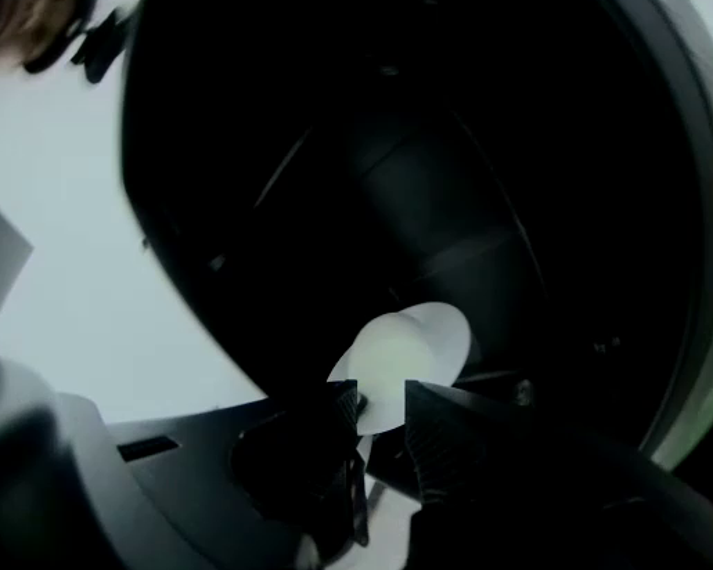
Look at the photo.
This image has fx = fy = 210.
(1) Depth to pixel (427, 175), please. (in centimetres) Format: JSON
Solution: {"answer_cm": 27.6}
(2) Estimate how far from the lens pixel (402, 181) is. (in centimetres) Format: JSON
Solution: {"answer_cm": 29.5}
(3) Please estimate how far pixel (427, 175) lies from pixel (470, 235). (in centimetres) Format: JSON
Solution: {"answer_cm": 11.3}
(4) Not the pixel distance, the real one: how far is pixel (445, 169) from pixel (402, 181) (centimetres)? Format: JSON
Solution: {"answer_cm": 6.7}
